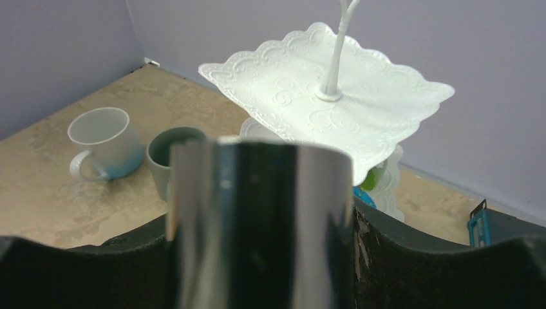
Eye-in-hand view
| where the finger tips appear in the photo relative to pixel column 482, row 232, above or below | above |
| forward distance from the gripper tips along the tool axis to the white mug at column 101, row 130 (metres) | 0.25 |
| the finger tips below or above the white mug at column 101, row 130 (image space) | below |
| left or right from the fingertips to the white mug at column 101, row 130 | left |
